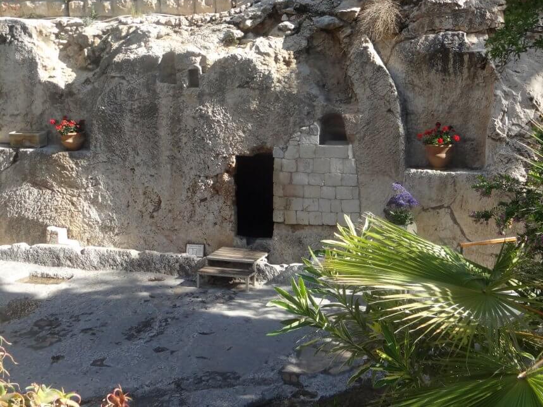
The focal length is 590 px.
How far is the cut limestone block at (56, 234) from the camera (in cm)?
874.2
